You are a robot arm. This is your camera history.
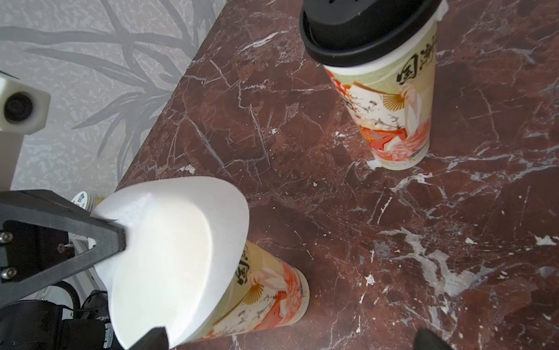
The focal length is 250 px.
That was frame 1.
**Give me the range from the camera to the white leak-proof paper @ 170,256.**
0.149 m.

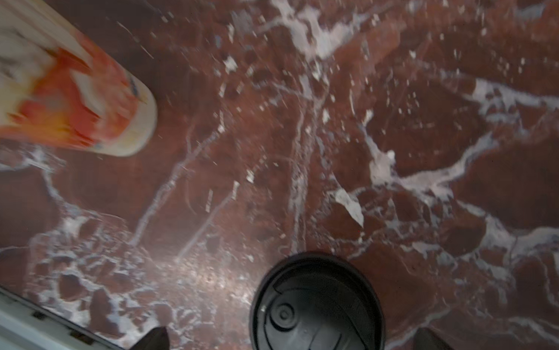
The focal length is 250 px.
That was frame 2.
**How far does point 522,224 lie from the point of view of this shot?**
0.151 m.

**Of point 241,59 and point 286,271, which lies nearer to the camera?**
Point 286,271.

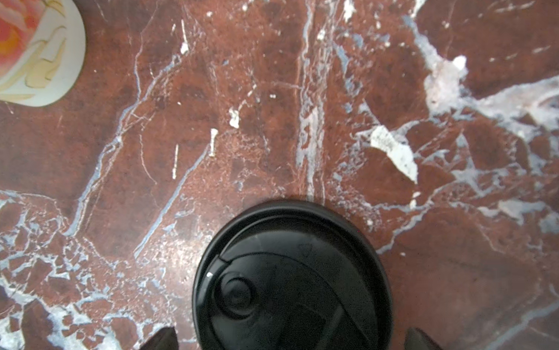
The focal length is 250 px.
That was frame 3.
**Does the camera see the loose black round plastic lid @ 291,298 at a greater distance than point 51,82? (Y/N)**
N.

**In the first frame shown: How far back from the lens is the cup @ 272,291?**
0.196 m.

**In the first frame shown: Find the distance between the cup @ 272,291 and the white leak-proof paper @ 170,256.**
0.086 m.

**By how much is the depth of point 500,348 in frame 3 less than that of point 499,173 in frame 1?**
0.132 m.

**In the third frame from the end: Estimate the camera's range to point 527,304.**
0.183 m.

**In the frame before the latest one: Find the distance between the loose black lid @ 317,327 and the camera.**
0.148 m.

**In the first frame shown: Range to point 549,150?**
0.218 m.

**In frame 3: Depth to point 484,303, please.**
0.099 m.

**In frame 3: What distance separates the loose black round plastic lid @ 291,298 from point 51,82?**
0.149 m.

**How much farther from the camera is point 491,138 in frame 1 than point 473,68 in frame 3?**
0.141 m.

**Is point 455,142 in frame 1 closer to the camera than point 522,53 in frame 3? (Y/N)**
N.

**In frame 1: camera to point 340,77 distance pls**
0.175 m.

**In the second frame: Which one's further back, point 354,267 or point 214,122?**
Point 214,122.

